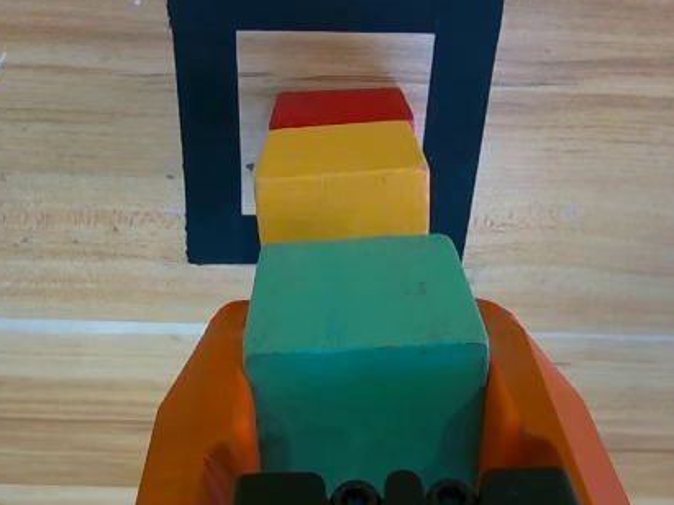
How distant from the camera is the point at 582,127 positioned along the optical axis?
0.725 ft

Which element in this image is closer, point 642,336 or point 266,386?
point 266,386

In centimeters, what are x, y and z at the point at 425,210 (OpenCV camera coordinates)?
(2.0, -0.9, 14.7)

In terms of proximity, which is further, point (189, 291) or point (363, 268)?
point (189, 291)

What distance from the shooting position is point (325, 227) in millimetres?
148

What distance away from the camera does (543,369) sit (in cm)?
11.1

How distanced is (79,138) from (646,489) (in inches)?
11.35

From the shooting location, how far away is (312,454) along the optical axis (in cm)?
11.9

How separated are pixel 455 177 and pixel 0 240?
16.7cm

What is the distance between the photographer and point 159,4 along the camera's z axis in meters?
0.200

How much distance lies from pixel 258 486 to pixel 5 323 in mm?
211

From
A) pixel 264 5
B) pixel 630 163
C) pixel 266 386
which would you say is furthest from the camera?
pixel 630 163

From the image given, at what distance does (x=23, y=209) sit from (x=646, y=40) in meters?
0.218

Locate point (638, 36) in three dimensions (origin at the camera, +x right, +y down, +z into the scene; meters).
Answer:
(0.095, -0.068, 0.208)

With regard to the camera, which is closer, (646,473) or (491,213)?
(491,213)

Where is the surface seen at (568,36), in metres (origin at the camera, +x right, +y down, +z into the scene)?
(0.073, -0.068, 0.208)

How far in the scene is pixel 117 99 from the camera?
213 millimetres

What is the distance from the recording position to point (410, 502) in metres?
0.077

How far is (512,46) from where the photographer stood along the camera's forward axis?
209 millimetres

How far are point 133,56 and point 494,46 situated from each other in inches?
4.51

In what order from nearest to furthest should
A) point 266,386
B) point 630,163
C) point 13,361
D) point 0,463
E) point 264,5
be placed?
point 266,386, point 264,5, point 630,163, point 13,361, point 0,463

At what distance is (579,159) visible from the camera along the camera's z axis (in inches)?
8.90

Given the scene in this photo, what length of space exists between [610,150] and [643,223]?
0.033 m
